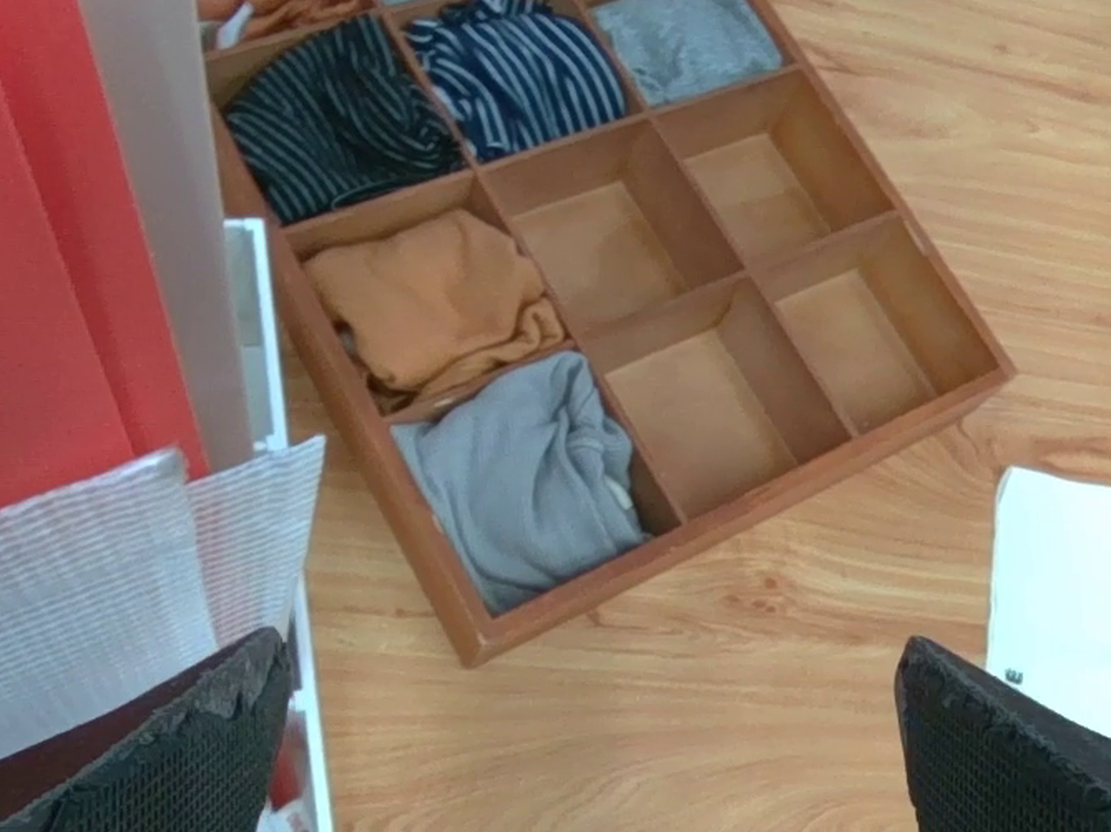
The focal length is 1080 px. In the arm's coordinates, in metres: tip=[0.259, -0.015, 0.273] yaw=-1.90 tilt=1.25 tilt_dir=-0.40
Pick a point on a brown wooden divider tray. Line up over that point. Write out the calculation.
Brown wooden divider tray: pixel (741, 518)
Going straight down, the gripper lands at: (437, 829)
Error right in the picture ≈ 0.107 m
Error up in the picture ≈ 0.117 m
Picture right, in the arm's axes = (cos(yaw), sin(yaw)) = (cos(-1.90), sin(-1.90)) = (-0.323, -0.946)
Picture up, in the arm's axes = (-sin(yaw), cos(yaw)) = (0.946, -0.323)
Move = error right * picture right + error up * picture up = 0.107 * (-0.323, -0.946) + 0.117 * (0.946, -0.323) = (0.076, -0.139) m
New position = tip + move = (0.259, -0.015) + (0.076, -0.139) = (0.335, -0.154) m
Distance to move = sqrt(0.076^2 + (-0.139)^2) = 0.158 m
Lined up to begin with (within 0.02 m)? 0.158 >= 0.02, so no
